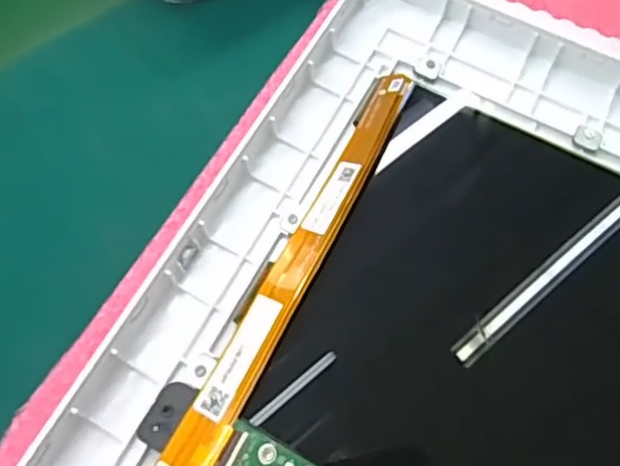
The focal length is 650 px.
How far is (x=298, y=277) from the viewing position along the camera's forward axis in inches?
8.97

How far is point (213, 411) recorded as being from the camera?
8.44 inches

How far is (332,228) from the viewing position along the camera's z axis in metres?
0.234

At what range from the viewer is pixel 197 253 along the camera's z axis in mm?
239

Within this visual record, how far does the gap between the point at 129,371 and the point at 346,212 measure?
8.9 centimetres

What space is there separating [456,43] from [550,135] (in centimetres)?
5.6

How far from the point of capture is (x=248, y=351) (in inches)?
8.70

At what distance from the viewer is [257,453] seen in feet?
0.684

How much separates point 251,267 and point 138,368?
49mm

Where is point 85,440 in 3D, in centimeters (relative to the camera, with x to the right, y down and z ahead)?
(-6.9, 6.2, 21.7)

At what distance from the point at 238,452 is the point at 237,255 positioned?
65 millimetres

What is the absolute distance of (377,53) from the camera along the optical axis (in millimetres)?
271

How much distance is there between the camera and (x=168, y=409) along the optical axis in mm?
218

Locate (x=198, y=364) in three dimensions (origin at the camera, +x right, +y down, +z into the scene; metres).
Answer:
(-0.036, 0.041, 0.225)

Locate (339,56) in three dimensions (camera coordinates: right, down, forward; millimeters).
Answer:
(13, -77, 271)

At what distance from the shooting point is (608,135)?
25.9 centimetres
